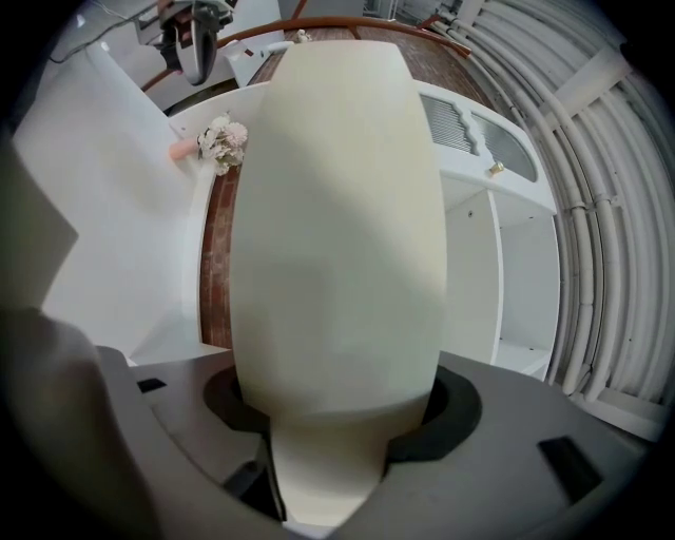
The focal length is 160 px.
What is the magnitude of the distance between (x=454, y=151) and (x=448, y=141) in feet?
0.108

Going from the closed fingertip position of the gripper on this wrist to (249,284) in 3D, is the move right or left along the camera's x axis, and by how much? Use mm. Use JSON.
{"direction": "left", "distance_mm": 23}

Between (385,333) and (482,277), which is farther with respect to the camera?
(482,277)

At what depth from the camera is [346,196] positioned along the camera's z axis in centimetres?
4.9

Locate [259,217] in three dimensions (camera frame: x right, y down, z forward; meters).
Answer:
(-0.027, -0.016, 0.049)

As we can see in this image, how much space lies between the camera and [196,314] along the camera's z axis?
41.0cm

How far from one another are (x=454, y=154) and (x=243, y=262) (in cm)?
33.8

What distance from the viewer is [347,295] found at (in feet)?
0.160

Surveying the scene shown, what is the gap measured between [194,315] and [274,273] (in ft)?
1.979

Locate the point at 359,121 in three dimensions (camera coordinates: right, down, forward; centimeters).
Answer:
(0.8, -5.6, 5.0)

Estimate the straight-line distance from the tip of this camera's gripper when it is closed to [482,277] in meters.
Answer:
0.313

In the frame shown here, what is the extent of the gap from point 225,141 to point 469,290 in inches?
25.66

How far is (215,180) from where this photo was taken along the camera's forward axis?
53.1cm

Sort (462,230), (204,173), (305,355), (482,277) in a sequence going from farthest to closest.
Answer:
(204,173) → (462,230) → (482,277) → (305,355)

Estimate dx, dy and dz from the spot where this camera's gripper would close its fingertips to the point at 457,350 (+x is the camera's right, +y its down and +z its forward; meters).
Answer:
(0.278, 0.143, 0.184)

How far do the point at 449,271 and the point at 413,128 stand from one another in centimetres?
38.7

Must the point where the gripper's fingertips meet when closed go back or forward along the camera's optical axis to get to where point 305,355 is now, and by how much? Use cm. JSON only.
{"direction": "back", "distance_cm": 5.8}

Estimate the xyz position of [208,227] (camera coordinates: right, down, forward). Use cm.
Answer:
(-51.4, -15.0, 51.5)

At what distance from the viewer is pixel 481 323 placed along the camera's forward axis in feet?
0.773

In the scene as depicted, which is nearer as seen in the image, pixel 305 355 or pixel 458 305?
pixel 305 355

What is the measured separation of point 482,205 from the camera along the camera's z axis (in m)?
0.232

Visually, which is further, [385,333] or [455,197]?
[455,197]

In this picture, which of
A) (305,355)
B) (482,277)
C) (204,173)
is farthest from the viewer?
(204,173)

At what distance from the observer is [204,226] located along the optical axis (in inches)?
17.53

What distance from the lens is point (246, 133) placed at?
30.3 centimetres

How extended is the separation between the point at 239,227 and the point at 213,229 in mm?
662

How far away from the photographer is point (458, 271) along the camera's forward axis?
31.5cm
